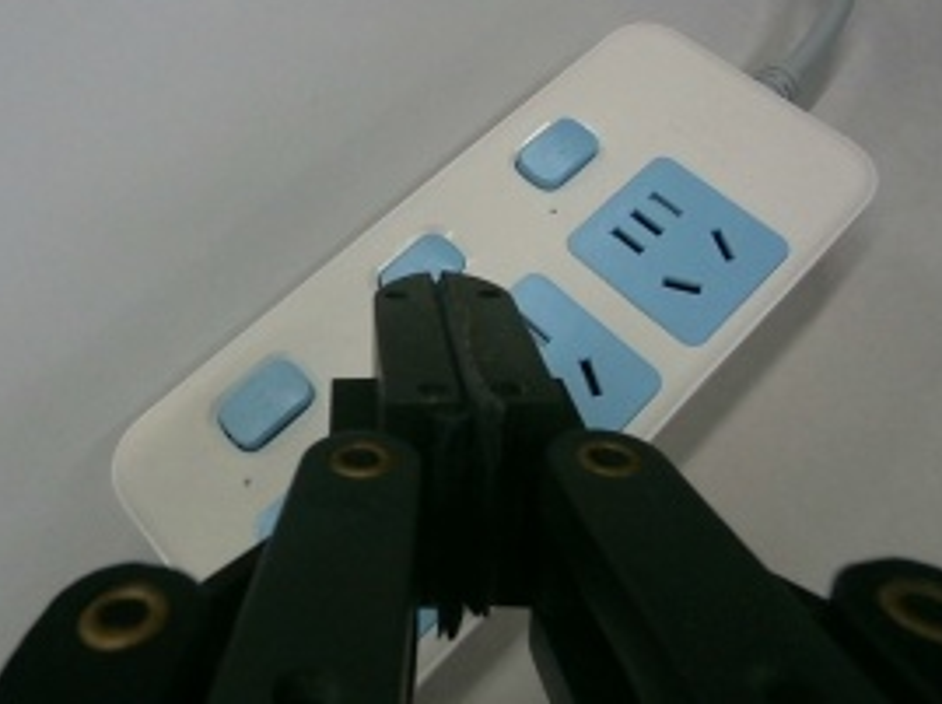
What's the camera's distance to the blue button seen at (562, 148)? [inches] A rough figure will do. Reply in plain English.
It's 7 inches away.
Wider than 0.91 inches? I mean the socket seen at (670, 239). Answer yes or no.
Yes.
